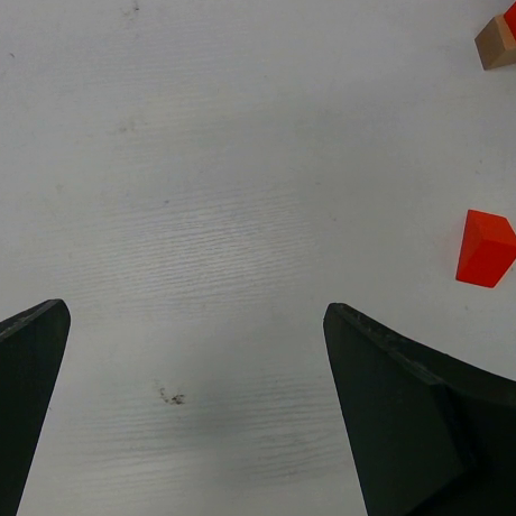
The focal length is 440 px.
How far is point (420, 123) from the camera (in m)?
0.29
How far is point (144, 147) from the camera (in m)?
0.30
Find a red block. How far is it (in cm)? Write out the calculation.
Position in the image: (491, 246)
Endpoints: (484, 285), (497, 215)
Size in the image = √((497 - 484)² + (285 - 215)²) = 71 px
Real size ≈ 4.6 cm
Depth = focal length × real size / size in the image = 440 × 4.6 / 71 = 28.5 cm
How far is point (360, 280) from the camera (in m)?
0.28
